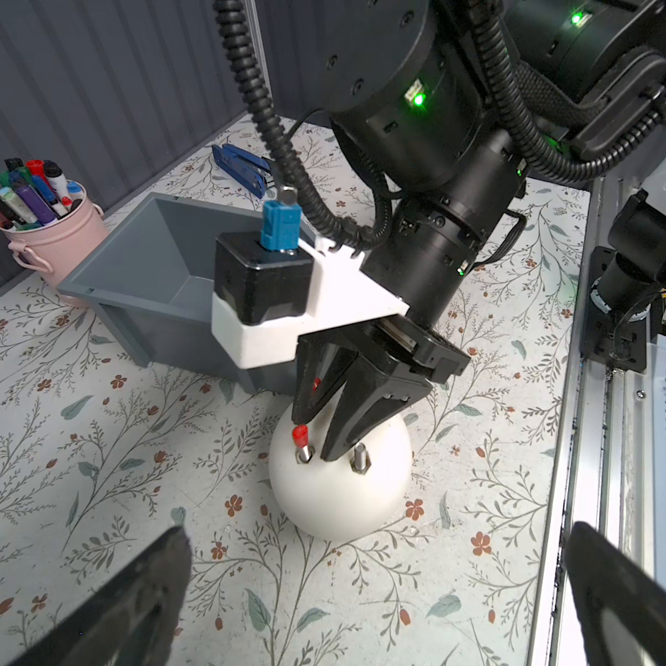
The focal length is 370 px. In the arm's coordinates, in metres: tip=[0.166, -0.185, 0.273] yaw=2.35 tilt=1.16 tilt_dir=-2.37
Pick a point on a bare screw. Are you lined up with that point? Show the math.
Bare screw: pixel (359, 457)
Where the gripper would land if lowered straight down: (372, 624)
Error right in the picture ≈ -0.008 m
Error up in the picture ≈ 0.080 m
Picture right, in the arm's axes = (cos(yaw), sin(yaw)) = (cos(2.35), sin(2.35)) = (-0.703, 0.711)
Picture up, in the arm's axes = (-sin(yaw), cos(yaw)) = (-0.711, -0.703)
Move = error right * picture right + error up * picture up = -0.008 * (-0.703, 0.711) + 0.080 * (-0.711, -0.703) = (-0.051, -0.062) m
New position = tip + move = (0.166, -0.185) + (-0.051, -0.062) = (0.115, -0.247) m
Length of the move = sqrt((-0.051)^2 + (-0.062)^2) = 0.080 m
Lined up (within 0.02 m)? 0.080 >= 0.02, so no
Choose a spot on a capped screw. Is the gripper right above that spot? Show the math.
Capped screw: pixel (303, 453)
Where the gripper would land if lowered straight down: (372, 624)
Error right in the picture ≈ -0.047 m
Error up in the picture ≈ 0.082 m
Picture right, in the arm's axes = (cos(yaw), sin(yaw)) = (cos(2.35), sin(2.35)) = (-0.703, 0.711)
Picture up, in the arm's axes = (-sin(yaw), cos(yaw)) = (-0.711, -0.703)
Move = error right * picture right + error up * picture up = -0.047 * (-0.703, 0.711) + 0.082 * (-0.711, -0.703) = (-0.025, -0.091) m
New position = tip + move = (0.166, -0.185) + (-0.025, -0.091) = (0.141, -0.276) m
Length of the move = sqrt((-0.025)^2 + (-0.091)^2) = 0.094 m
Lined up (within 0.02 m)? 0.094 >= 0.02, so no
